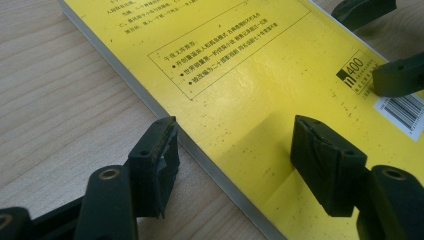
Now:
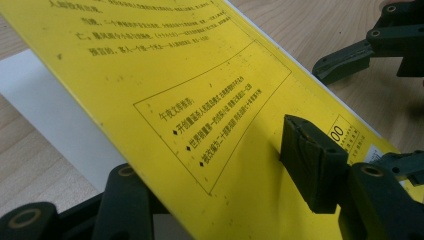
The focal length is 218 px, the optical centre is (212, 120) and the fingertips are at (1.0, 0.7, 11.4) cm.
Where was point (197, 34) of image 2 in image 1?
out of view
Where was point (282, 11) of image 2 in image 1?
out of view
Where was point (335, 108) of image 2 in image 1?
[355, 44]
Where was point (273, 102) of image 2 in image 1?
[288, 34]
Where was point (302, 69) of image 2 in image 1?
[321, 10]
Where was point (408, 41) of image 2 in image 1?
out of view
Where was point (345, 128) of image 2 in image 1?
[365, 61]
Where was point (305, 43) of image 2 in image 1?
out of view
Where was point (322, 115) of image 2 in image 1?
[341, 47]
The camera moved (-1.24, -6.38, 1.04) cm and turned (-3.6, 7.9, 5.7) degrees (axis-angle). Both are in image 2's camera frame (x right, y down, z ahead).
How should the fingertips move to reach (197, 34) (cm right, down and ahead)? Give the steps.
Same point in image 1: out of view, so can't triangulate
Estimated depth ≈ 13.1 cm
Right of the camera = (x - centre x) * depth / focal length = (197 - 212) * 13.1 / 218 = -0.9 cm
Down from the camera = (y - centre y) * depth / focal length = (34 - 120) * 13.1 / 218 = -5.2 cm
From the fingertips = (right, down, depth) - fingertips = (-0.9, -5.2, 13.1) - (1.0, 0.7, 11.4) = (-1.9, -5.9, 1.7) cm
Would the fingertips close on that exact spot? no
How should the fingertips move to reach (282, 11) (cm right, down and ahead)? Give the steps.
Same point in image 1: out of view, so can't triangulate
Estimated depth ≈ 19.9 cm
Right of the camera = (x - centre x) * depth / focal length = (282 - 212) * 19.9 / 218 = 6.4 cm
Down from the camera = (y - centre y) * depth / focal length = (11 - 120) * 19.9 / 218 = -9.9 cm
From the fingertips = (right, down, depth) - fingertips = (6.4, -9.9, 19.9) - (1.0, 0.7, 11.4) = (5.4, -10.6, 8.5) cm
Would the fingertips close on that exact spot? no
